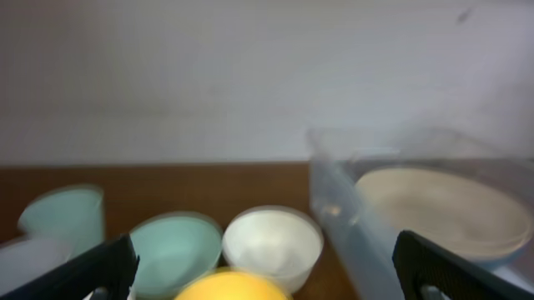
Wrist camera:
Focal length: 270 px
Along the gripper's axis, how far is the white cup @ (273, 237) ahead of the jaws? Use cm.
22.5 centimeters
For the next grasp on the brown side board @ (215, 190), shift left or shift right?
left
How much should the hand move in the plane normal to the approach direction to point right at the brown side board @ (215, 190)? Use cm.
left 10.2 centimeters and down 23.0 centimeters
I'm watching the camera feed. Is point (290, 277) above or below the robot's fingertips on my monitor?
below
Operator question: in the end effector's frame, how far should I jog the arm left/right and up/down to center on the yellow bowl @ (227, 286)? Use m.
left 0.041 meters and down 0.176 meters
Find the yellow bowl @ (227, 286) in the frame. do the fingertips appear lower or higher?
higher
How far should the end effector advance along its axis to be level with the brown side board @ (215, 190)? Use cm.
37.0 centimeters
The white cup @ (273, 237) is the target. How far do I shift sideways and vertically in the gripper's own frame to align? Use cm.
right 0.8 centimeters and down 21.1 centimeters
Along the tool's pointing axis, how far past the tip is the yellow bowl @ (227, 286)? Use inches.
4.6 inches
